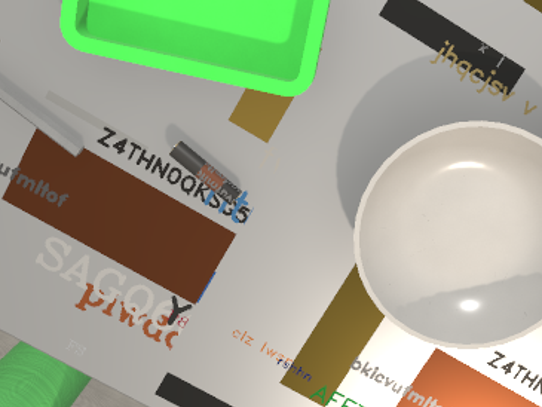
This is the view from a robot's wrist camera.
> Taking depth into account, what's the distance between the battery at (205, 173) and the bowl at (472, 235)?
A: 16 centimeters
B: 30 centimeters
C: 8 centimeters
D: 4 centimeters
A
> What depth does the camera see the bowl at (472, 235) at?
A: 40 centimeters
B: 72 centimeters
A
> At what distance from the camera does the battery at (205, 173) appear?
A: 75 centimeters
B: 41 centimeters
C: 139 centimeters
B
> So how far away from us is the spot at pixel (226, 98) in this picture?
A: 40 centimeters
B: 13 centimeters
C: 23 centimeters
A
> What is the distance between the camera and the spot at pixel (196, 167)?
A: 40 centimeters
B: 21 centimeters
A
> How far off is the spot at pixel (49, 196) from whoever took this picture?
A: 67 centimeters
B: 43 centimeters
B
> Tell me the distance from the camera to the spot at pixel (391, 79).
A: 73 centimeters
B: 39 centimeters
B
